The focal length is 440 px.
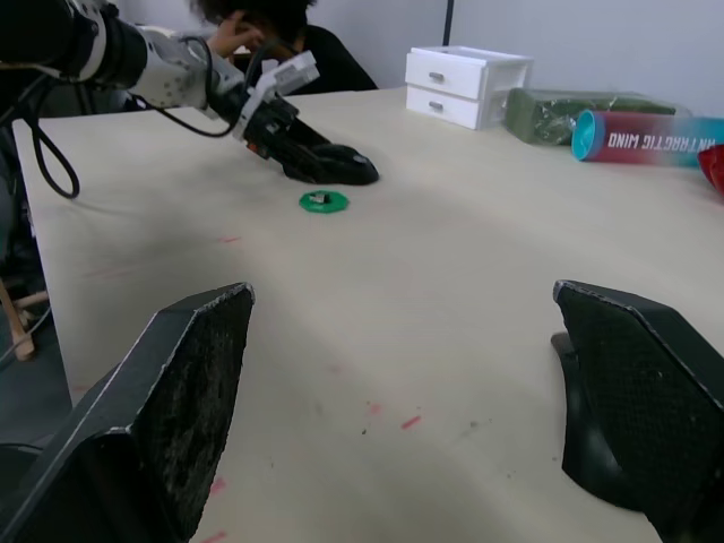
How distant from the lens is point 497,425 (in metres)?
0.23

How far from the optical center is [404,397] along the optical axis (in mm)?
244

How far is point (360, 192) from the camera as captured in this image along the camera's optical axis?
48.8cm

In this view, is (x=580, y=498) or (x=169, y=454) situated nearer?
(x=169, y=454)

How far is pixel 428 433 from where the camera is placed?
22.4 cm

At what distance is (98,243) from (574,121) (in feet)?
2.14

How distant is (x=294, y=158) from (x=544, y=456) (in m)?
0.36

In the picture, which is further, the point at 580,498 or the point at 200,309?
the point at 580,498

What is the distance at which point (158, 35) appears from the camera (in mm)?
398

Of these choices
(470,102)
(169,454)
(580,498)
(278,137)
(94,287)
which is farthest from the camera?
(470,102)

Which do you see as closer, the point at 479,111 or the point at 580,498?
the point at 580,498

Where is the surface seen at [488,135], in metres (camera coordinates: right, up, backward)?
(0.211, 0.216, -0.742)

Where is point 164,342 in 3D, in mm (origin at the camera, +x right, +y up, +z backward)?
(-30, -12, -66)

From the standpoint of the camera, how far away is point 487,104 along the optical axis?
733 millimetres

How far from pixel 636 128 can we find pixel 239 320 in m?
0.65

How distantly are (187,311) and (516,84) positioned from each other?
777 millimetres

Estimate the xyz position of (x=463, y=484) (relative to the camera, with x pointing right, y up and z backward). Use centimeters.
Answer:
(4.6, -10.0, -20.0)

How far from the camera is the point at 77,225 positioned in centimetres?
38.7

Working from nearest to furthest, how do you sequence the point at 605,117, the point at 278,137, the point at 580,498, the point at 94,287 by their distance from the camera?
the point at 580,498 < the point at 94,287 < the point at 278,137 < the point at 605,117

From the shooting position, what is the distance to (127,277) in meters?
0.33

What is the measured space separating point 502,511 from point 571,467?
0.04 m

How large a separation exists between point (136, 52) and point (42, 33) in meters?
0.08

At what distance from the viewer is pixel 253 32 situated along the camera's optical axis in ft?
3.01
